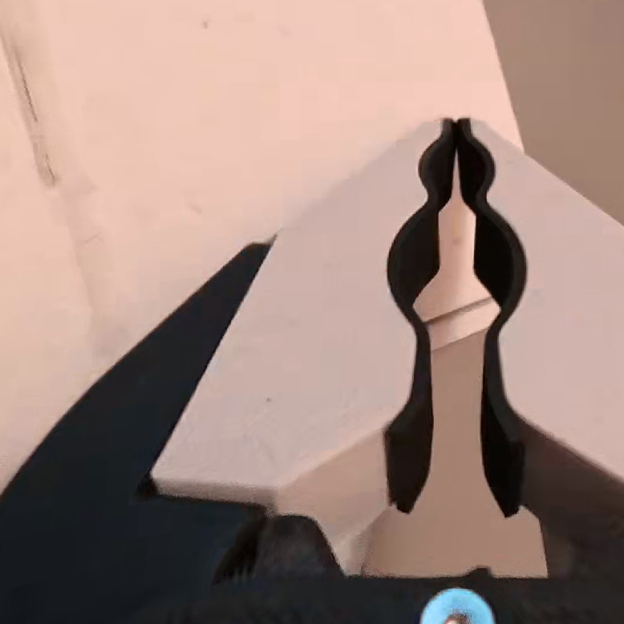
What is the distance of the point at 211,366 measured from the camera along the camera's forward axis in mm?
83

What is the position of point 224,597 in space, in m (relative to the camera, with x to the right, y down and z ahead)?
(-0.006, 0.021, 0.060)

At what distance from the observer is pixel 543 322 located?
0.08m

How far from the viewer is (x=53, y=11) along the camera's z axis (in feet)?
0.40

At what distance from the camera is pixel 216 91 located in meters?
0.13

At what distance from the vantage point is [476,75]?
0.15 meters

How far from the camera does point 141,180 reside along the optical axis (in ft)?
0.42

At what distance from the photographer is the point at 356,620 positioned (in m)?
0.06

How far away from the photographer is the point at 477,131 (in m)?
0.12

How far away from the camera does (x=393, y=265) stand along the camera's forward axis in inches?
3.65
